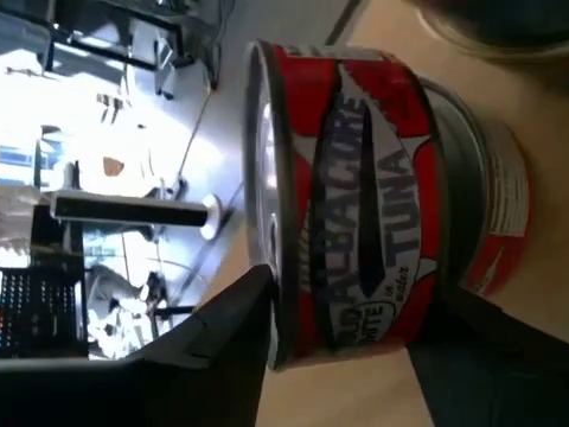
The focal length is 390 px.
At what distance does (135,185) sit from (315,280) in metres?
3.909

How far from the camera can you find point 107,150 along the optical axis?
12.632 feet

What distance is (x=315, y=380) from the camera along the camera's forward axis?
205mm

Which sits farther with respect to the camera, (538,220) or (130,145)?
(130,145)

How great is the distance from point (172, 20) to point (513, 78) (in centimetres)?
343.7

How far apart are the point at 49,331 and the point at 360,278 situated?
2283 mm

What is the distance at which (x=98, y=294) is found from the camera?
2967 millimetres

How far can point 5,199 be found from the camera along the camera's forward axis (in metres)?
2.412

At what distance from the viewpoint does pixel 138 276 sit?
134.26 inches

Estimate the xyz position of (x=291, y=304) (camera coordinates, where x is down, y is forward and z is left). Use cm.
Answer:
(1.8, 7.5, -0.1)

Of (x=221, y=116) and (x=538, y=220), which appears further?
(x=221, y=116)

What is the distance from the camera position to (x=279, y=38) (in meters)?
2.159

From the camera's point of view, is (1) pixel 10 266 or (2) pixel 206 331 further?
(1) pixel 10 266

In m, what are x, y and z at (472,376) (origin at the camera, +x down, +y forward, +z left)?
(0.029, 0.067, -0.033)

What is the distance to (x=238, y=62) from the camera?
99.99 inches

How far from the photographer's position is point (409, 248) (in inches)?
2.91

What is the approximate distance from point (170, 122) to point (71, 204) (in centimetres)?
144.9

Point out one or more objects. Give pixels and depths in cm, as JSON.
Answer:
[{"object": "red tuna can", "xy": [356, 203], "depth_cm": 7.2}]
